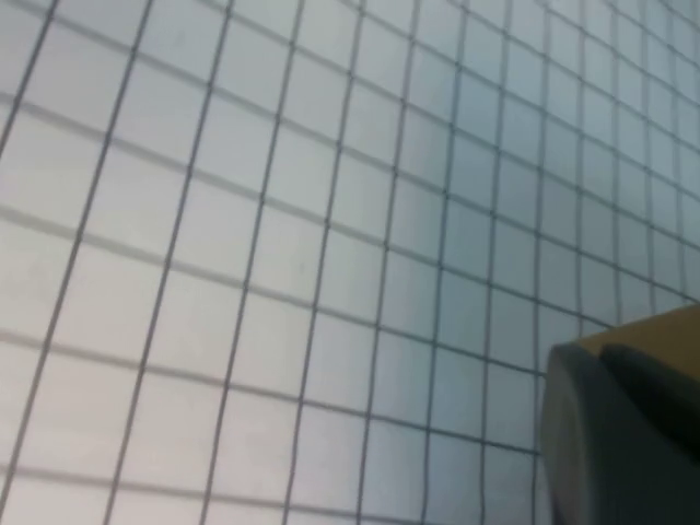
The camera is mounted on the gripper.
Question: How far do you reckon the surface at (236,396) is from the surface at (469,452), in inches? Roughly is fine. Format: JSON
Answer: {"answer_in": 6}

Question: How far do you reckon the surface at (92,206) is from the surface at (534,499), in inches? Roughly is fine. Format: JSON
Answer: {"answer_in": 12}

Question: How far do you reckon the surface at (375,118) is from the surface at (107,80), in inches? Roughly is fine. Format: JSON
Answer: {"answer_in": 6}

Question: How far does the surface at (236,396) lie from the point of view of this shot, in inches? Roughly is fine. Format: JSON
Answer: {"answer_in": 13}

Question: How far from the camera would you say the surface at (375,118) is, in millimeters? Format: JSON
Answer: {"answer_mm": 407}

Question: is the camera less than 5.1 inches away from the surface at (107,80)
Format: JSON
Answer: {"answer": false}

